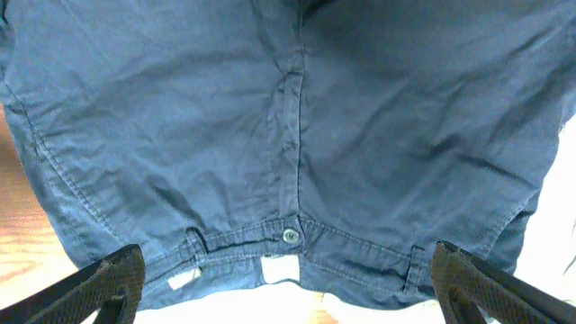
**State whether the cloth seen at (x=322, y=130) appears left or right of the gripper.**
right

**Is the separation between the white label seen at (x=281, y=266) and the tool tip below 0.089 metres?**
no

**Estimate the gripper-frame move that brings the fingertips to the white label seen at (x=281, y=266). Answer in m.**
left: 0.005 metres, down: 0.150 metres and forward: 0.153 metres

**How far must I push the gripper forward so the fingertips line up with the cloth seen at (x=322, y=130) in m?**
about 0.177 metres

